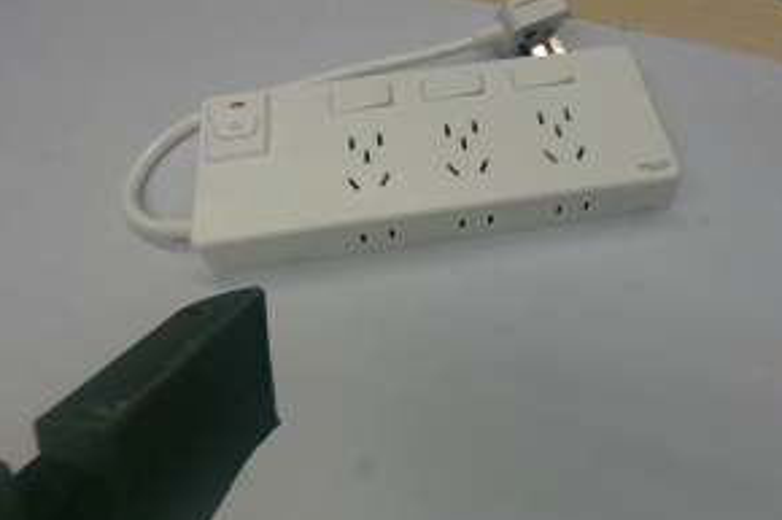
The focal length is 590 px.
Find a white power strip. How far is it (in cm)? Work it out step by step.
Pixel: (440, 154)
Edges: (199, 187), (658, 122)
Span in the image = √((658 - 199)² + (187 - 122)²) = 464 px
Physical span ≈ 20.8 cm
Depth = focal length · physical span / span in the image = 590 · 20.8 / 464 = 26.4 cm
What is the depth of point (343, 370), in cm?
24.0
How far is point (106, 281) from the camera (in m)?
0.262
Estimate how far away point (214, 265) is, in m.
0.254
